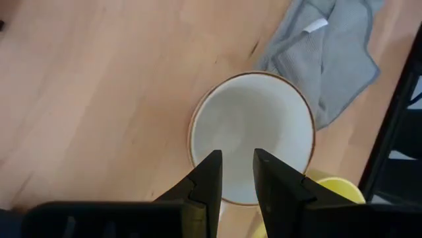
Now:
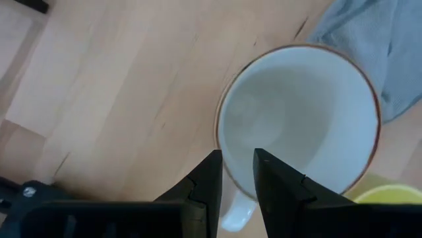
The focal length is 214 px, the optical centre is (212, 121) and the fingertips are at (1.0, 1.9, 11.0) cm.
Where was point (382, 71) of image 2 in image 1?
[318, 86]
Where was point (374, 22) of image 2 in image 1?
[309, 48]
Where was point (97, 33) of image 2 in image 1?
[60, 51]
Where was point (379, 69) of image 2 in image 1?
[315, 84]
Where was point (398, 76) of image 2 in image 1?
[330, 89]
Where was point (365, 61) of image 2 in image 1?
[304, 78]
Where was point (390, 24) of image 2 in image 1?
[321, 51]
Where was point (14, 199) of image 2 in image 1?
out of view
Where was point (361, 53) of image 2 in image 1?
[301, 71]
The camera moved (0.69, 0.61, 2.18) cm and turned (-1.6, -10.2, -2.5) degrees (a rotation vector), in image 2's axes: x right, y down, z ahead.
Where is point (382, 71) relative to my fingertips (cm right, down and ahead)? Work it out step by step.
In image 1: (318, 86)
Lens distortion: small, but there's too little parallax to triangulate reliably
Depth by eye ≈ 19.0 cm
Right of the camera ≈ 15.3 cm
Down from the camera ≈ -4.4 cm
Offset = (right, down, depth) - fingertips = (15.3, -4.4, 19.0) - (1.0, 1.9, 11.0) = (14.3, -6.3, 8.0) cm
Is that point where the fingertips would close? no
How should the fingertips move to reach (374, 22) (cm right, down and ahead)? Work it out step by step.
In image 1: (309, 48)
Lens distortion: small
Corrected for the turn = (309, 48) rotated by (1.6, 10.2, 2.5) degrees = (365, 39)
Disparity in y = 39 - 22 = 17 px
Pixels from centre = 39 - 121 = -82 px
Depth = (focal length × move down - pixels from centre × move ahead) / disparity = (214 × 0.61 - (-82) × 2.18) / 17 = (130.54 - (-178.76)) / 17 = 309.3 / 17 = 18.2 cm
Right of the camera ≈ 14.0 cm
Down from the camera ≈ -8.5 cm
Offset = (right, down, depth) - fingertips = (14.0, -8.5, 18.2) - (1.0, 1.9, 11.0) = (13.0, -10.4, 7.2) cm
Is that point where the fingertips would close? no
